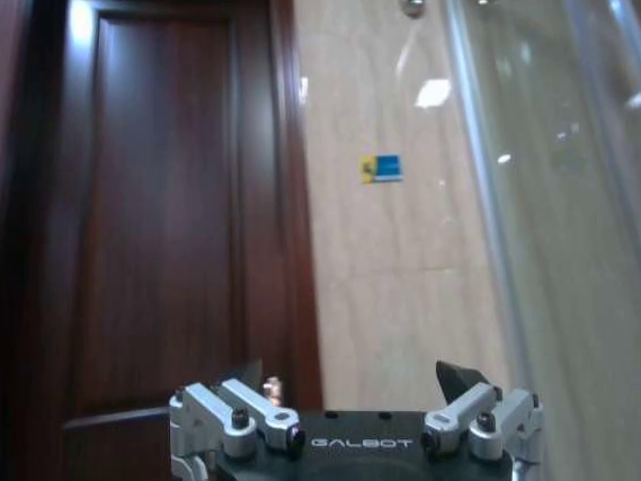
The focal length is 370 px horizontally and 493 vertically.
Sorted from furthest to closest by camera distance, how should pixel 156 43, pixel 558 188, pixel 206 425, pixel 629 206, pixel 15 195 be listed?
1. pixel 156 43
2. pixel 15 195
3. pixel 558 188
4. pixel 629 206
5. pixel 206 425

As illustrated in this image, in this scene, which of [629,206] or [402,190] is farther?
[402,190]

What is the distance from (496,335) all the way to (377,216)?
39.0cm

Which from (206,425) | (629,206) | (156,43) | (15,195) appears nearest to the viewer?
(206,425)

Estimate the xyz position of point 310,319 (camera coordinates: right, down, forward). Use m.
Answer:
(-0.023, 0.145, 0.904)

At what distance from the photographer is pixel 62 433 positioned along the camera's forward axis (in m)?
0.880

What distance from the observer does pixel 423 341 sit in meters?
0.925

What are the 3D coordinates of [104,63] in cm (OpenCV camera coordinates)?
(-65.6, -40.3, 113.9)

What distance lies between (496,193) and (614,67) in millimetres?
379

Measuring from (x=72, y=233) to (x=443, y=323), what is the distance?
1001 mm

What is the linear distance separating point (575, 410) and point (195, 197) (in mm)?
1022

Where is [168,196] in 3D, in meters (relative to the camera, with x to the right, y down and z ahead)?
(-0.431, -0.094, 1.059)

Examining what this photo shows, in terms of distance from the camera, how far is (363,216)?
1.004 m

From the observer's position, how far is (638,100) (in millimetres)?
642

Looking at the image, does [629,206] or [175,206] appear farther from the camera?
[175,206]

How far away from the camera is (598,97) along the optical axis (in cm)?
70.0

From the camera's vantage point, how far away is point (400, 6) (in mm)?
1207

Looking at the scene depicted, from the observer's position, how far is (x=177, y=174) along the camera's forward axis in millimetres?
1079

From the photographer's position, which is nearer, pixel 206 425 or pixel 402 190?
pixel 206 425

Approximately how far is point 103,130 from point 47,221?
9.44 inches

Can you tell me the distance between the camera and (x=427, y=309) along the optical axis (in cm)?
95.0

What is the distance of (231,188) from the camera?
3.560ft

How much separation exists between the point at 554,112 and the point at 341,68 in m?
0.583
